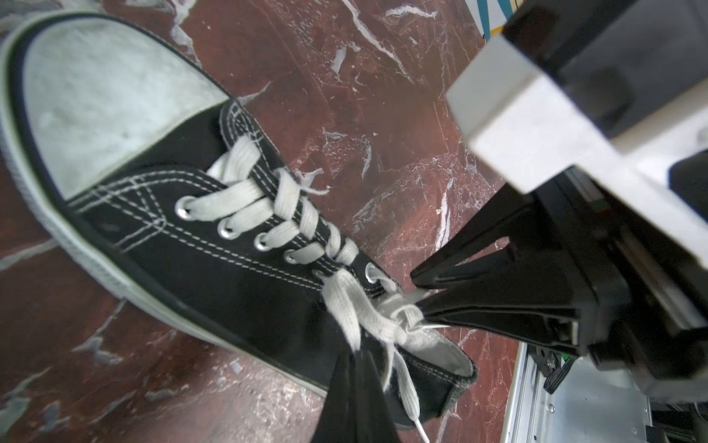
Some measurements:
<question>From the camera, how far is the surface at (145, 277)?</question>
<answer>Approx. 3.8 inches.</answer>
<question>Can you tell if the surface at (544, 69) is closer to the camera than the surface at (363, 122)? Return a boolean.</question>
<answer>True</answer>
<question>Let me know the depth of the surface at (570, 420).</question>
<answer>Approx. 13.4 inches.</answer>
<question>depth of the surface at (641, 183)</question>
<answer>Approx. 2.4 inches.</answer>
